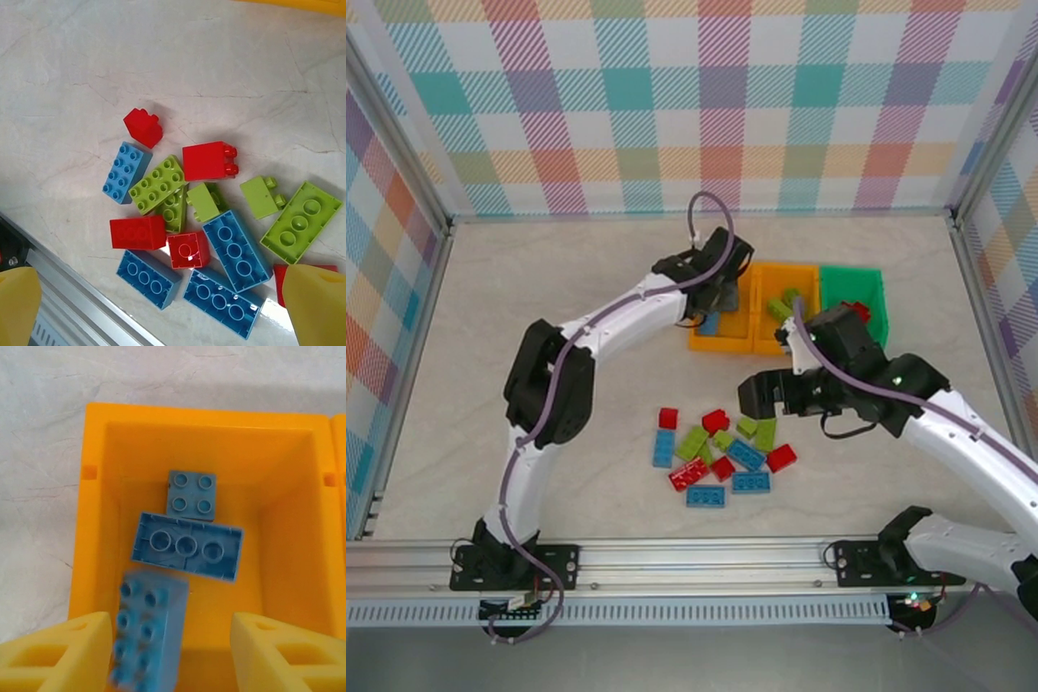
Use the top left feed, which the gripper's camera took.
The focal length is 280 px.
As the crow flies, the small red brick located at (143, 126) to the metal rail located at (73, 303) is 250 millimetres.
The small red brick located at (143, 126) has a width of 43 millimetres.
